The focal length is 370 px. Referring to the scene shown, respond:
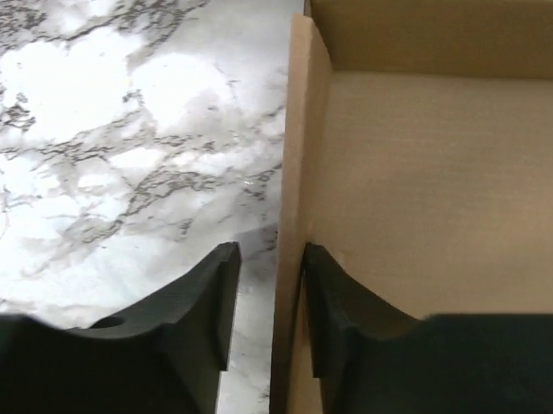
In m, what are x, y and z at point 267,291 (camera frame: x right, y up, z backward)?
(-0.004, -0.037, -0.163)

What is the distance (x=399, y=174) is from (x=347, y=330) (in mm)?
92

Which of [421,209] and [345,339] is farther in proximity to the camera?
[421,209]

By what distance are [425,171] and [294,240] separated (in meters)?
0.07

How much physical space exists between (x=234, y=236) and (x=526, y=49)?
12.3 centimetres

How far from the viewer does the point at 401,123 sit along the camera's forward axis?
0.459ft

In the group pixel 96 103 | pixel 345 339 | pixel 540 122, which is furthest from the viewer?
pixel 96 103

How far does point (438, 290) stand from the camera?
150 millimetres

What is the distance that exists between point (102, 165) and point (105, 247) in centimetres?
3.7

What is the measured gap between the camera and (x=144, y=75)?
0.497 ft

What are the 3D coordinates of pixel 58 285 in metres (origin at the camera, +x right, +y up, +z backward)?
(-0.102, -0.037, -0.175)

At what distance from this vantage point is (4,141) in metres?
0.16

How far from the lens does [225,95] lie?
14.9 cm

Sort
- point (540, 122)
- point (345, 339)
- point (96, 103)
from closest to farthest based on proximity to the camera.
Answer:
point (345, 339) → point (540, 122) → point (96, 103)

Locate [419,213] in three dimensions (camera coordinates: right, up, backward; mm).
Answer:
(57, -2, -145)

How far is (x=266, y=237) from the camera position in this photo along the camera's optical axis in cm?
15.8

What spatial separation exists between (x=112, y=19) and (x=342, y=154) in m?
0.11

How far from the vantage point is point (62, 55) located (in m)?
0.15

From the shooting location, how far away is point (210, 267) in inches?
4.53

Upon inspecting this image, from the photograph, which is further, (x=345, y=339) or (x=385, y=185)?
(x=385, y=185)

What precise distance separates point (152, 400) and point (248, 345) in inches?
4.27

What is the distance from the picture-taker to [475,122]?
136 millimetres
